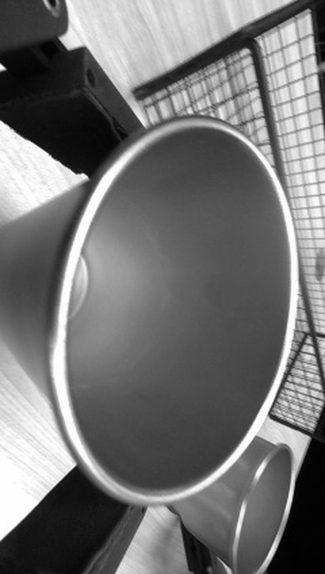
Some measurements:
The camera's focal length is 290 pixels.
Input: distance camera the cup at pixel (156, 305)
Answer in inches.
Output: Roughly 4.5 inches
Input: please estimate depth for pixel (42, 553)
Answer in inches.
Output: Roughly 2.4 inches
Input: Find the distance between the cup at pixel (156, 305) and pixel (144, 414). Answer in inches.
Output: Roughly 1.7 inches
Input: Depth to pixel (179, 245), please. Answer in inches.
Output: Roughly 4.1 inches
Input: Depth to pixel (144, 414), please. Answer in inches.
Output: Roughly 3.4 inches
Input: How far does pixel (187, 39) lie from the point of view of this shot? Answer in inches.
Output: Roughly 8.1 inches
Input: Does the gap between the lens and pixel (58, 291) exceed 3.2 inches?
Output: Nope
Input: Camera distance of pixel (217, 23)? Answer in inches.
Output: Roughly 8.8 inches
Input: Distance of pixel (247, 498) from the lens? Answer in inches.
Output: Roughly 6.1 inches
